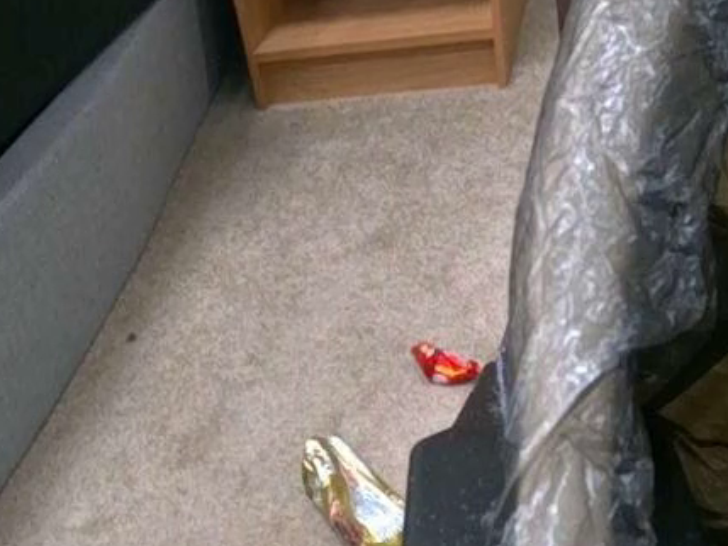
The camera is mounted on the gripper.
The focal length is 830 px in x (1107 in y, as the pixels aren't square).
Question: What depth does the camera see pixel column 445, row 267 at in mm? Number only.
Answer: 815

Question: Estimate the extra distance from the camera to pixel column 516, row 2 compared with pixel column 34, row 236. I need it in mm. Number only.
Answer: 434

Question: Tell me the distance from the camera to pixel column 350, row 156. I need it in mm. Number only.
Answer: 998

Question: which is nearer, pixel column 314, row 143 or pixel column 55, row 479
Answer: pixel column 55, row 479

